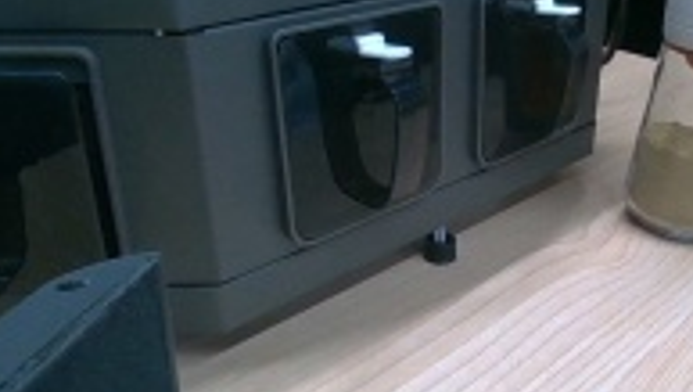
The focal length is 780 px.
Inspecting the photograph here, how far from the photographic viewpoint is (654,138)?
1.367ft

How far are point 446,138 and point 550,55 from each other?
68 millimetres

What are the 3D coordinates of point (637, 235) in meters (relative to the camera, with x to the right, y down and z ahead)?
(0.167, 0.023, 0.430)

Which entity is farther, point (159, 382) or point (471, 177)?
point (471, 177)

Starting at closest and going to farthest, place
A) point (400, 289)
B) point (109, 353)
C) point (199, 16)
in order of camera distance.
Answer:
point (109, 353) < point (199, 16) < point (400, 289)

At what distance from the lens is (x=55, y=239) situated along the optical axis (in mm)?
294

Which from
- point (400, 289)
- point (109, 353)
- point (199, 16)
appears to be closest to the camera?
point (109, 353)

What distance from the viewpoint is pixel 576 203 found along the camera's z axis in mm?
473

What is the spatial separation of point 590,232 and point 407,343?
15.7 cm

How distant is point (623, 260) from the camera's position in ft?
1.327

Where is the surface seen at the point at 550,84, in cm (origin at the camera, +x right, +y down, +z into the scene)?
(10.5, -5.7, 39.3)

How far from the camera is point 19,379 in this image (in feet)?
0.229

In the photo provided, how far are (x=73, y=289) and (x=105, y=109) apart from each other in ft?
0.691

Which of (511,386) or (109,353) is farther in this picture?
(511,386)

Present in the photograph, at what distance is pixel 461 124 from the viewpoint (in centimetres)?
38.4

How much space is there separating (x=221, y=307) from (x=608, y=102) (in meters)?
0.472

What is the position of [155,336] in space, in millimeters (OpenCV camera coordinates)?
(-21, 16, 92)

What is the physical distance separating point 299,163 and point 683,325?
0.633ft

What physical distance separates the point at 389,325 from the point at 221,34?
0.149m

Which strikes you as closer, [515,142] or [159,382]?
[159,382]

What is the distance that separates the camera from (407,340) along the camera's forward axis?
1.123 feet

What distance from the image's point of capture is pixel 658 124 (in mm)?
415

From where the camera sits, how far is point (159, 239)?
307mm
